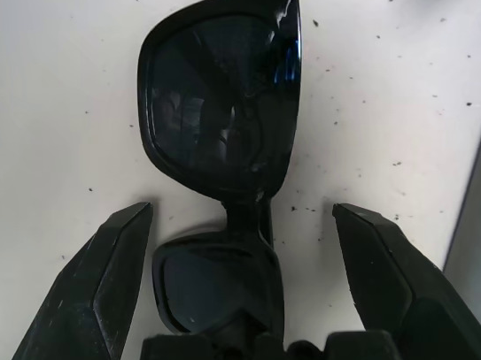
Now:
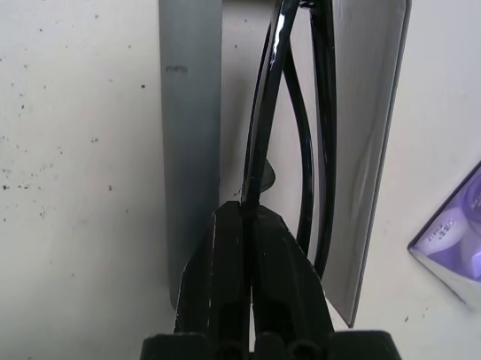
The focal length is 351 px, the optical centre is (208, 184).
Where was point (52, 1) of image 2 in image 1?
[400, 3]
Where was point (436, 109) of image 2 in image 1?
out of view
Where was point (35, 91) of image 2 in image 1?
[353, 106]
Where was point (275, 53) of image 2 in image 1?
moved
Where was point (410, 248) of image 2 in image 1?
out of view
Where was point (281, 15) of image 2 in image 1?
out of view
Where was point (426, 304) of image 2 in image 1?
out of view
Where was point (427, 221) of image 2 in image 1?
out of view
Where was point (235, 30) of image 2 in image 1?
out of view
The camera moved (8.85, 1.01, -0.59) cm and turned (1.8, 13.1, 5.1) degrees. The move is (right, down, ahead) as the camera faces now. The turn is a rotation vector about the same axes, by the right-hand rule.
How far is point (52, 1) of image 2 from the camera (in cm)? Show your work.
Same point in image 1: (400, 3)
Lens distortion: small
With the camera's turn undone = (400, 3) rotated by (-1.8, -13.1, -5.1) degrees = (290, 20)
Disparity in x = 290 - 52 = 238 px
Pixels from centre = 290 - 208 = 82 px
Depth = (focal length × move right - pixels from centre × move ahead) / disparity = (351 × 8.85 - 82 × (-0.59)) / 238 = (3106.35 - (-48.38)) / 238 = 3154.73 / 238 = 13.3 cm
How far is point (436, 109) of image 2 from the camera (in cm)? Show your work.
Same point in image 1: out of view, so can't triangulate
Depth ≈ 20.7 cm
